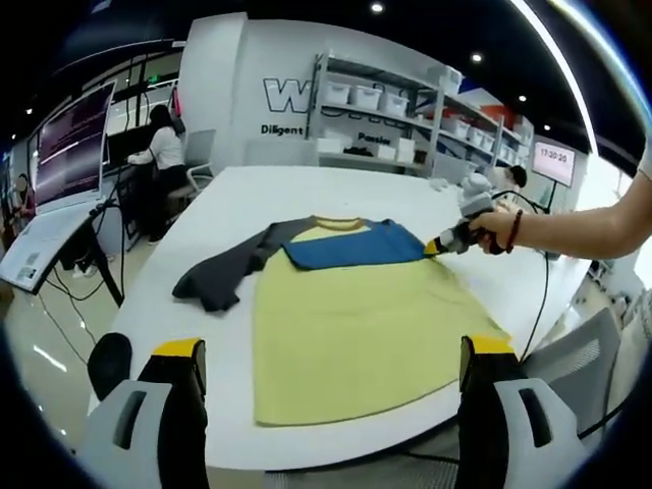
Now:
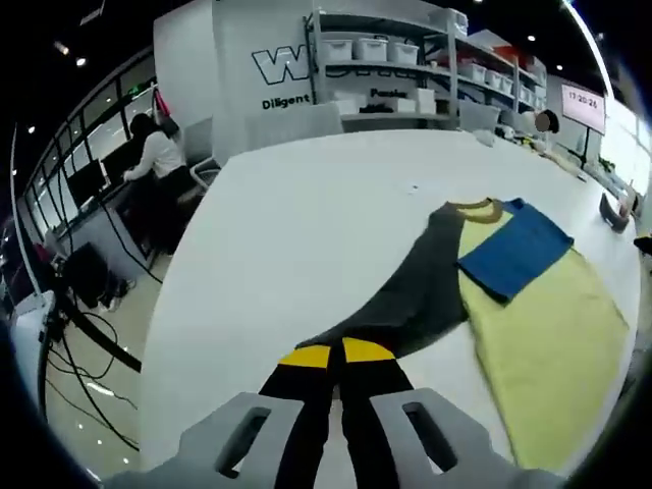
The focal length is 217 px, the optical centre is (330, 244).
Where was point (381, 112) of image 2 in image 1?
[362, 155]
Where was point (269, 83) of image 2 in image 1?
[272, 109]
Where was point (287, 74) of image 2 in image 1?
[289, 106]
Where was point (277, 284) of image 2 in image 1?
[245, 232]
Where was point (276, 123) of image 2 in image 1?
[268, 148]
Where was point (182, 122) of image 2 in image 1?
[189, 127]
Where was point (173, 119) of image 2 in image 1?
[182, 121]
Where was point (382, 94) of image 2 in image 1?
[368, 138]
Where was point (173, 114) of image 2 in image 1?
[183, 117]
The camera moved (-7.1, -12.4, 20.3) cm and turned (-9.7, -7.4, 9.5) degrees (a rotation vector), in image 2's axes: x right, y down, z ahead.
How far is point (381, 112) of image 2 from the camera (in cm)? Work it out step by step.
Same point in image 1: (362, 155)
Lens distortion: too large to triangulate
Depth ~ 179.2 cm
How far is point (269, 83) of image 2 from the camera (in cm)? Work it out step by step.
Same point in image 1: (272, 109)
Lens distortion: too large to triangulate
Depth ~ 181.1 cm
